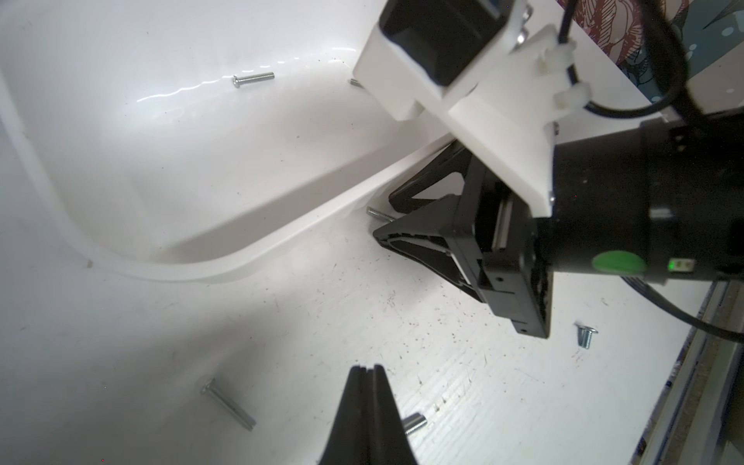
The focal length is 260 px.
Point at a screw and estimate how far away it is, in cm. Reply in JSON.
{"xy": [210, 388], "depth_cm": 13.6}
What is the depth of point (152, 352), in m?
0.14
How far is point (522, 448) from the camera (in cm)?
16.9
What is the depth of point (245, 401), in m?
0.14
